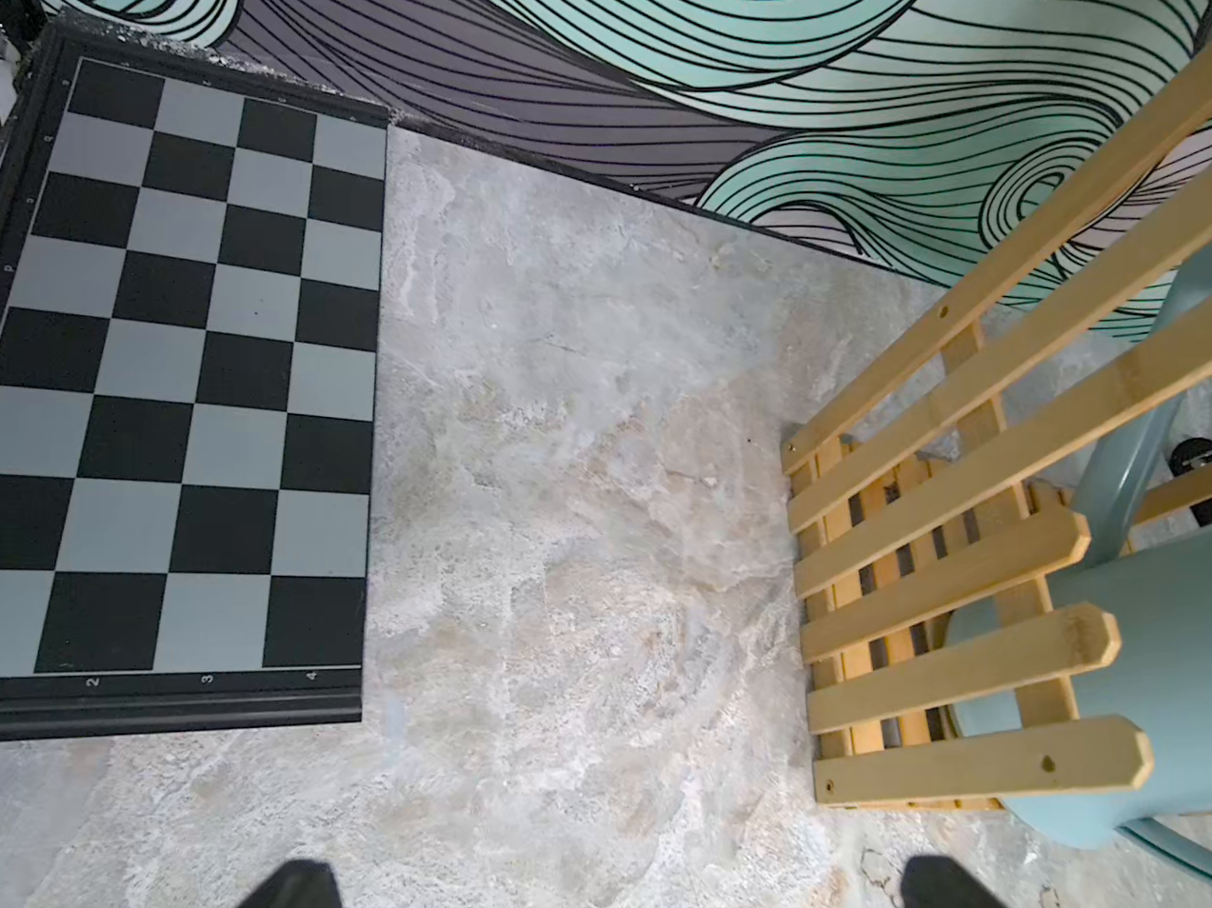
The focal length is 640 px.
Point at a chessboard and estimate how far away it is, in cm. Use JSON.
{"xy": [118, 573], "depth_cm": 24.2}
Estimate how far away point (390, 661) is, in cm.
29.7
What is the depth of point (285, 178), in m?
0.329
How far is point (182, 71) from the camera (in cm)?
33.1
